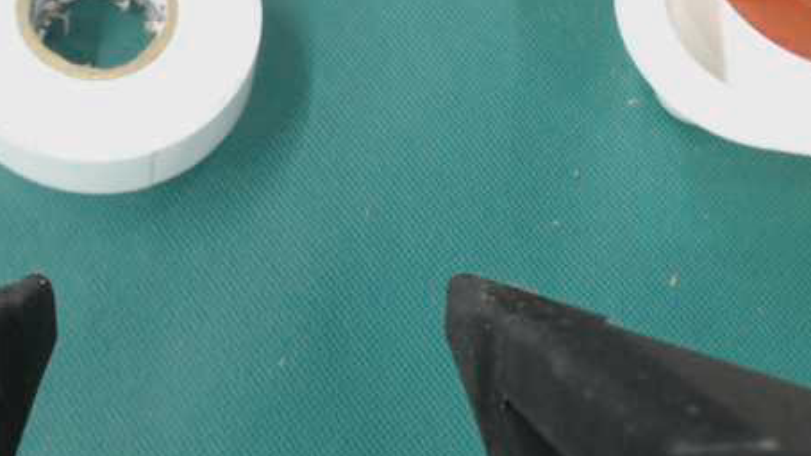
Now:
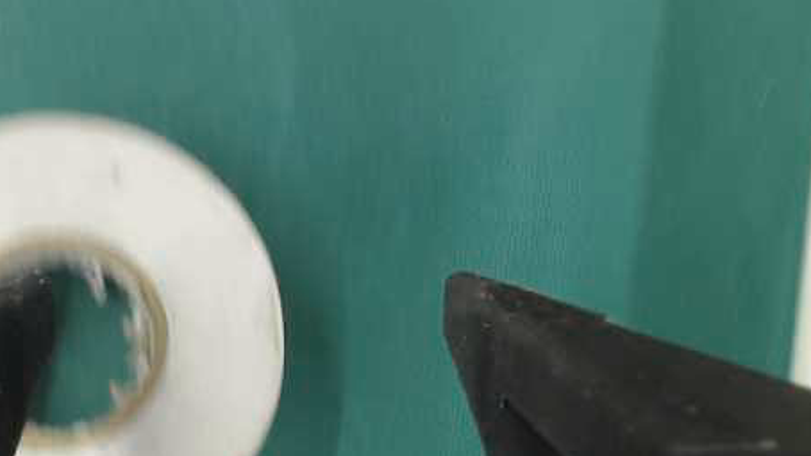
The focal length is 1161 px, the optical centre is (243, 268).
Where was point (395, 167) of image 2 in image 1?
out of view
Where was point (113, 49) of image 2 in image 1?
out of view
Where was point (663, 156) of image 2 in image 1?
out of view
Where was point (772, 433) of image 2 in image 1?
on the gripper
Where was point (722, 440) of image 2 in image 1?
on the gripper
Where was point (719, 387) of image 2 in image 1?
on the gripper
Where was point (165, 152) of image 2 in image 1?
out of view
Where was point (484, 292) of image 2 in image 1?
on the gripper
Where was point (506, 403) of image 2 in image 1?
on the gripper
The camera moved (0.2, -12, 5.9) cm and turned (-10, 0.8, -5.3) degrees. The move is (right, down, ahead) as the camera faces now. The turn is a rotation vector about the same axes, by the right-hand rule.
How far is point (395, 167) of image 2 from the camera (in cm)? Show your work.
In image 1: out of view, so can't triangulate
Estimated depth ≈ 22.2 cm
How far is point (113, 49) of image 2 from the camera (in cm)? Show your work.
In image 1: out of view, so can't triangulate
Estimated depth ≈ 22.0 cm
